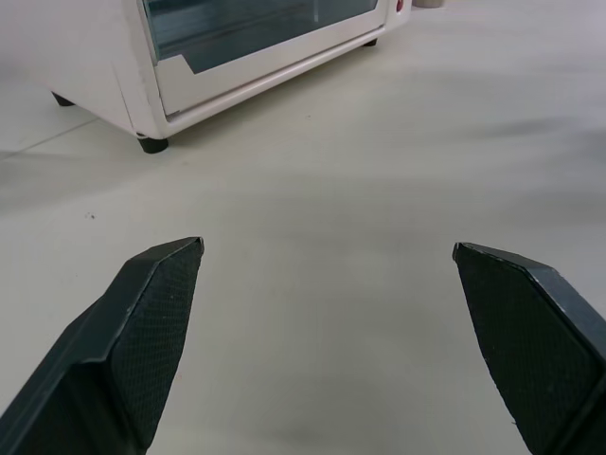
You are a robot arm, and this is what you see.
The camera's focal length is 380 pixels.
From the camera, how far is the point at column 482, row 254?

about 0.090 m

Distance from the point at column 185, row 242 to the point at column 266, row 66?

about 0.219 m

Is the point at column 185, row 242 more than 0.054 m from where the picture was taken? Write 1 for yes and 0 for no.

1

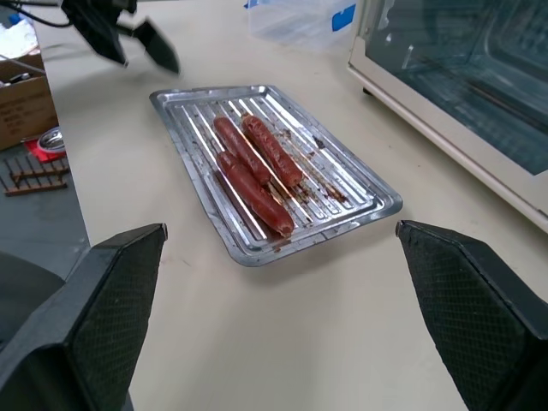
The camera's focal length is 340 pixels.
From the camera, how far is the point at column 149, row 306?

about 0.089 m

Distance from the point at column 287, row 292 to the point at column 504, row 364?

about 0.148 m

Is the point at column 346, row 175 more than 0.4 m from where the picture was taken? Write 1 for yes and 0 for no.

0

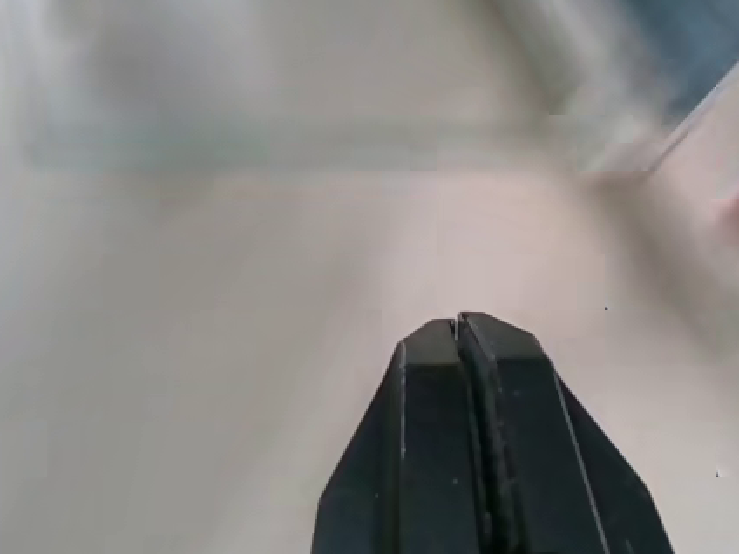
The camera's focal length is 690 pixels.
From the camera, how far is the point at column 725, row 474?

about 0.166 m

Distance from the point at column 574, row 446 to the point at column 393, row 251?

about 0.115 m

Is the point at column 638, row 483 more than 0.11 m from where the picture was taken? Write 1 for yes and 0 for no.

0

